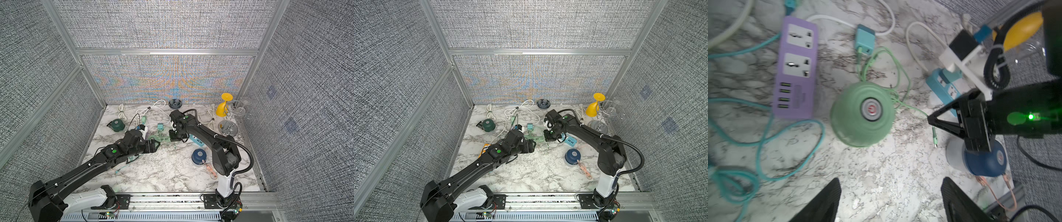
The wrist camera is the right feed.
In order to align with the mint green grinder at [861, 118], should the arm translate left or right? left
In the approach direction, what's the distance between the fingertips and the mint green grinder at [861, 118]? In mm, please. about 61 millimetres
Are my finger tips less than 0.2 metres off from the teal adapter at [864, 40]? no
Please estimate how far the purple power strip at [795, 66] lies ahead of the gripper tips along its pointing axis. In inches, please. about 5.4 inches
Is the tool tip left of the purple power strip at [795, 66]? no
